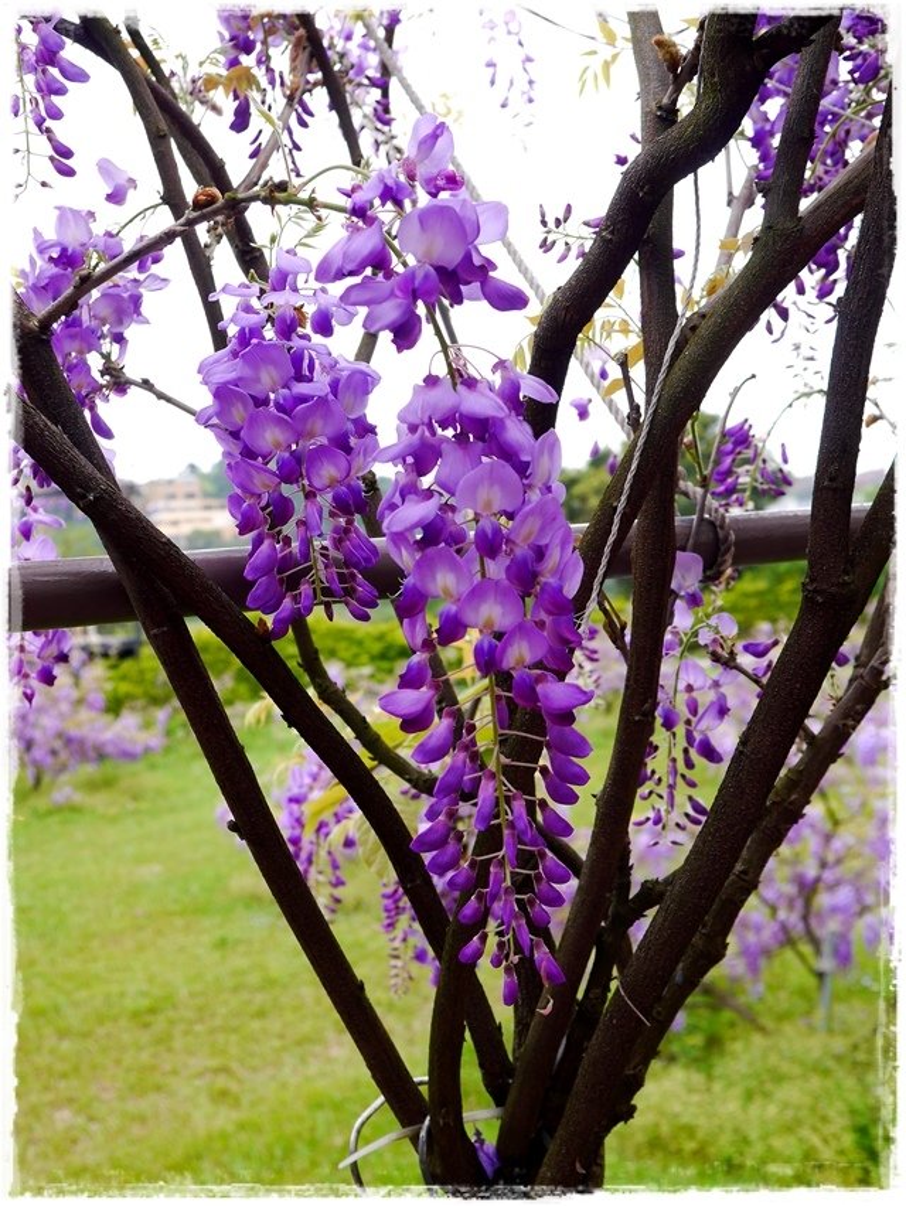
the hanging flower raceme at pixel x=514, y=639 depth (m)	0.779
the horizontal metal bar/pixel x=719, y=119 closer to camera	pixel x=719, y=119
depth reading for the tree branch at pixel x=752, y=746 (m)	0.954
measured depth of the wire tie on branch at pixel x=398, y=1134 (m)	1.008
